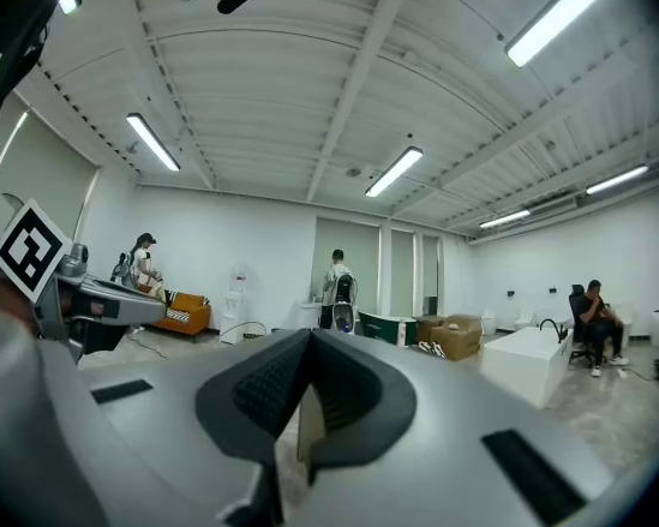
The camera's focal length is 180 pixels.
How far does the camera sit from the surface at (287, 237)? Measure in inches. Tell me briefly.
The distance from the camera to the surface at (287, 237) is 131.7 inches.

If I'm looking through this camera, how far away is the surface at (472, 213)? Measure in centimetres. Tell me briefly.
Measured from the camera, the surface at (472, 213) is 328.3 centimetres away.

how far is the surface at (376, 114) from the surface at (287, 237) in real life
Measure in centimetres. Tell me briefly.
Between the surface at (287, 237) and the surface at (376, 114), the distance is 251.7 centimetres.

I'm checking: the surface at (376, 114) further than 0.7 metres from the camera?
yes

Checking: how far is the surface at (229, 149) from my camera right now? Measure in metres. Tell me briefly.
The camera sees the surface at (229, 149) at a depth of 1.978 metres.

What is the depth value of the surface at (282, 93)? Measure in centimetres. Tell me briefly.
Looking through the camera, the surface at (282, 93) is about 121.9 centimetres away.

